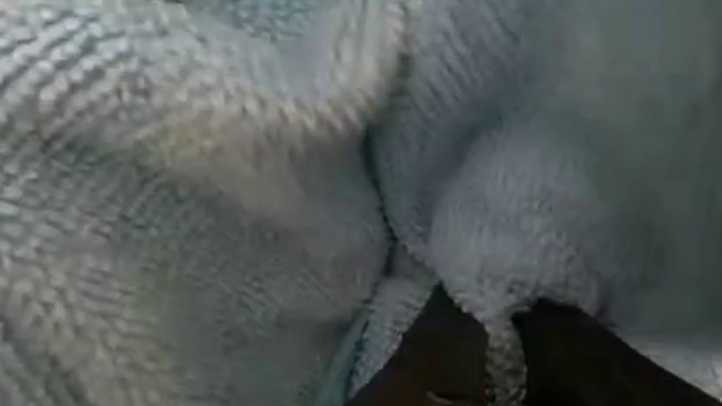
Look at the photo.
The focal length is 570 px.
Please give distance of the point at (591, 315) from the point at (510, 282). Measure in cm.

About 1.5 cm

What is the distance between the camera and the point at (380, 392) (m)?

About 0.062 m

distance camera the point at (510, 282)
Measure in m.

About 0.086 m

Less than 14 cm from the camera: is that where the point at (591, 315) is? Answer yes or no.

Yes

